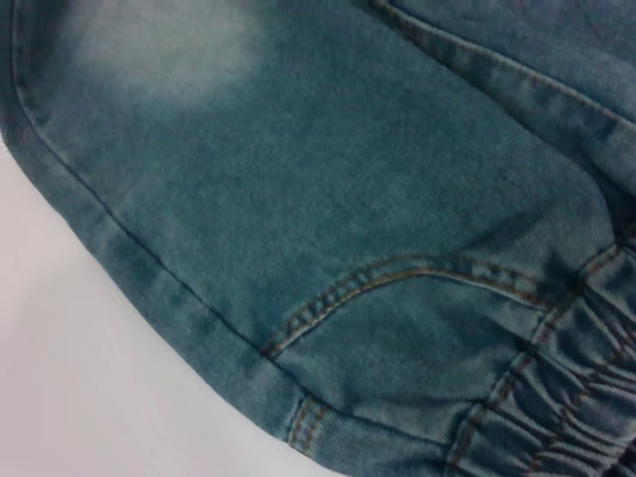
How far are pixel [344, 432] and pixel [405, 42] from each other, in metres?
0.172 m
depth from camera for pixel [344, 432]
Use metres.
0.220 m
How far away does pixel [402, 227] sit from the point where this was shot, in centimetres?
24.6 cm
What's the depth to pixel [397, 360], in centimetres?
22.5 cm
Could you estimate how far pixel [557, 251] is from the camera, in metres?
0.219 m
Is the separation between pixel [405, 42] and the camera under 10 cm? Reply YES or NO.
NO
